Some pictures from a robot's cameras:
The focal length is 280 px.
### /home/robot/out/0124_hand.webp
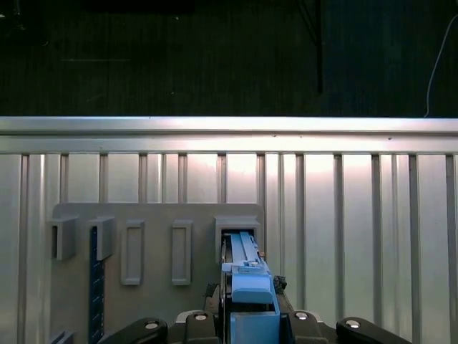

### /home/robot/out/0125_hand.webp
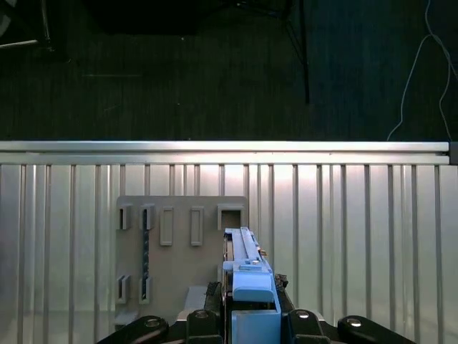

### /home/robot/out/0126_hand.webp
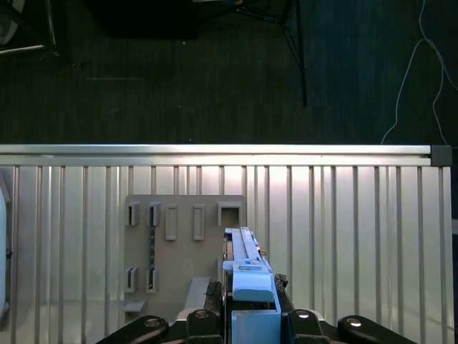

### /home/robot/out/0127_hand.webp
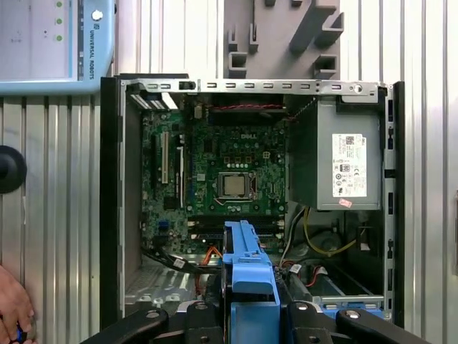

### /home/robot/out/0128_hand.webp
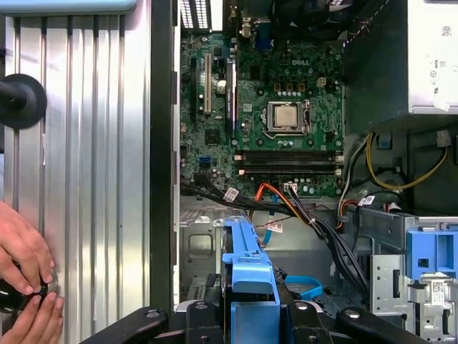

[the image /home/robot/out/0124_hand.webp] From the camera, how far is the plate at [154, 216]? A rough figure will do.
Roughly 27 centimeters.

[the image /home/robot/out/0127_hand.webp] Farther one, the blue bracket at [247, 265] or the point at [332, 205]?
The point at [332, 205] is the farther one.

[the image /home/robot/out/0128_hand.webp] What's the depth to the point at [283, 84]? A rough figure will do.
42 centimeters or so.

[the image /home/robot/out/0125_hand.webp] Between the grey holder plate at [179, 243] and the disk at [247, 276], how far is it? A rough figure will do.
32 centimeters

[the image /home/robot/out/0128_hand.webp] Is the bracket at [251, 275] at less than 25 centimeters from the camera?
yes

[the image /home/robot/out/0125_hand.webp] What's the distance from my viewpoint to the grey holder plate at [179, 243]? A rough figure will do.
44 centimeters or so.

